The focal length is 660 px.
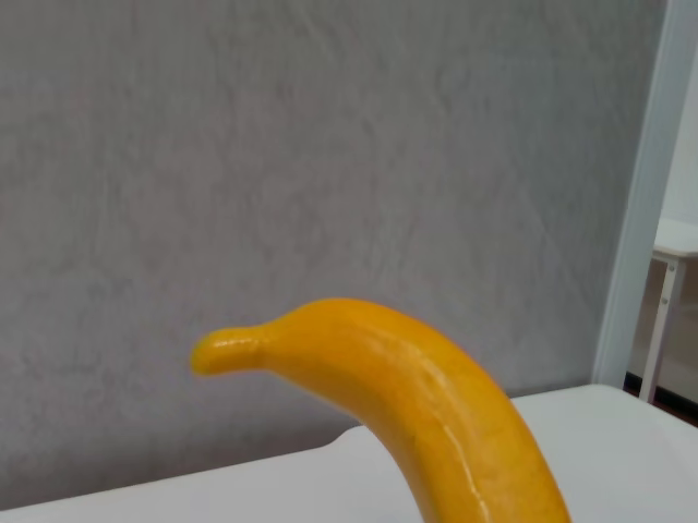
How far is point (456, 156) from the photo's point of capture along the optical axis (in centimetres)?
63.5

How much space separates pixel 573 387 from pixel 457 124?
0.38m

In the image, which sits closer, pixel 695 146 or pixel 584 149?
pixel 584 149

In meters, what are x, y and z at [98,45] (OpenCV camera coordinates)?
(-0.175, -0.158, 0.484)

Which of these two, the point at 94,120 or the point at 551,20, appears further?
the point at 551,20

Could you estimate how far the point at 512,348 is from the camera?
2.448ft

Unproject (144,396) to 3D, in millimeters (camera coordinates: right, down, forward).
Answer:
(-172, 115, 583)

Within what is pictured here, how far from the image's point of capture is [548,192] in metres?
0.69

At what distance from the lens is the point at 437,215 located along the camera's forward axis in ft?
2.13

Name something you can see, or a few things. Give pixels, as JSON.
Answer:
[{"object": "small table", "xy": [671, 272]}]

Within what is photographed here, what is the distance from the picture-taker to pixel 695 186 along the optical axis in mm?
1468

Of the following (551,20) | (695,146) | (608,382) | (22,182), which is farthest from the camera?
(695,146)

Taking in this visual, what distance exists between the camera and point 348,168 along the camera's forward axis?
593 millimetres

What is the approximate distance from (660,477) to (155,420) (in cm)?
46.1

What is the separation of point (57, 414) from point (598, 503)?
1.498 feet

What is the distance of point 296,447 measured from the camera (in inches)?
26.22

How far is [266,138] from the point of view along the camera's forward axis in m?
0.56

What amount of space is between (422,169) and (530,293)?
208 mm
